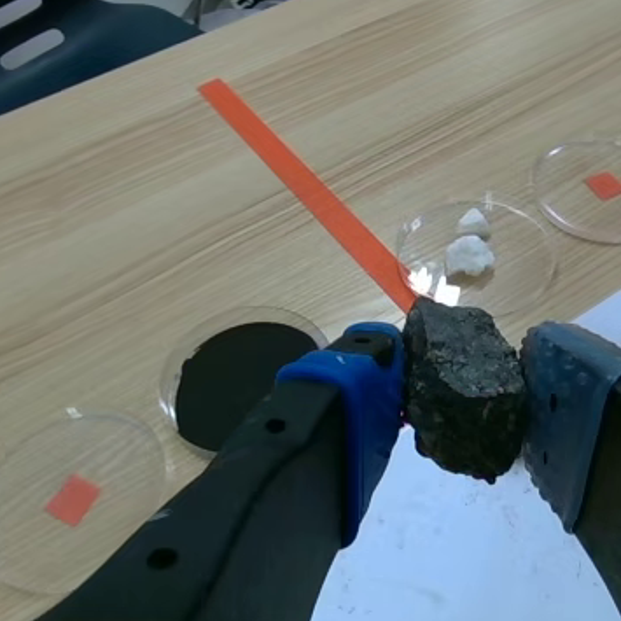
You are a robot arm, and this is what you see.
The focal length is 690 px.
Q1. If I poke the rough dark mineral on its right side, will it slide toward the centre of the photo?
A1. Yes.

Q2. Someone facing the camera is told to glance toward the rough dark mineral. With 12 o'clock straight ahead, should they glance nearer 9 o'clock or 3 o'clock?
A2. 9 o'clock.

